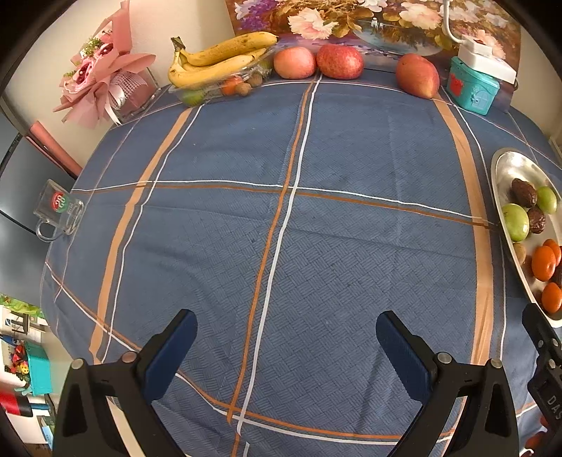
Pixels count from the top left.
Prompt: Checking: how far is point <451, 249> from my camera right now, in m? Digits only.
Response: 0.150

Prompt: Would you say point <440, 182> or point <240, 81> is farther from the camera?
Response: point <240, 81>

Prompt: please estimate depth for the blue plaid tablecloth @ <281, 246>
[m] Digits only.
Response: 0.182

